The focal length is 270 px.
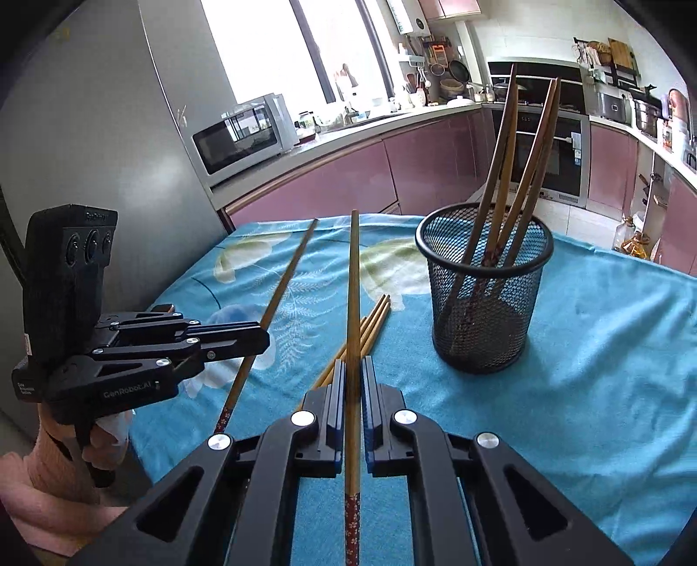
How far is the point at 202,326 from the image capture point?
6.08 inches

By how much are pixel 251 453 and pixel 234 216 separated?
0.74 m

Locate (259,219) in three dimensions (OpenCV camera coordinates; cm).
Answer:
(-26.6, -24.4, 73.5)

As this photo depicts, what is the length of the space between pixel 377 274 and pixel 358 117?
5.120 ft

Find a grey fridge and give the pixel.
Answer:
(131, 130)

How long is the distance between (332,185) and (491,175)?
0.81 meters

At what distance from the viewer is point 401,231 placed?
1.140 feet

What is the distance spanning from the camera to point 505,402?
0.15m

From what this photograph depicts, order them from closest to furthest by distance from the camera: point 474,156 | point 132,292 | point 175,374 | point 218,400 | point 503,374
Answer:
point 175,374, point 503,374, point 218,400, point 132,292, point 474,156

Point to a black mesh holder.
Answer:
(484, 287)

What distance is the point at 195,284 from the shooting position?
425 mm

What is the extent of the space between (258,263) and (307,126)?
128.8 centimetres

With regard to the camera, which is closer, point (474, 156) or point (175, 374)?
point (175, 374)

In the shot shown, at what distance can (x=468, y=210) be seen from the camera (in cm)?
17.6

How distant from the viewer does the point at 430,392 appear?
0.18 metres

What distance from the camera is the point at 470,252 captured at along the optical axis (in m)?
0.17

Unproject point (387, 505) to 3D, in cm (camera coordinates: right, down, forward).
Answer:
(2.3, 12.6, 12.9)

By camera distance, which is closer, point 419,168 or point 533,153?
point 533,153

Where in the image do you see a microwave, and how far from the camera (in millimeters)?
(240, 135), 743 millimeters

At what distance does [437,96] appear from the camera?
72.39 inches

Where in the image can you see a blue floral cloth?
(610,348)
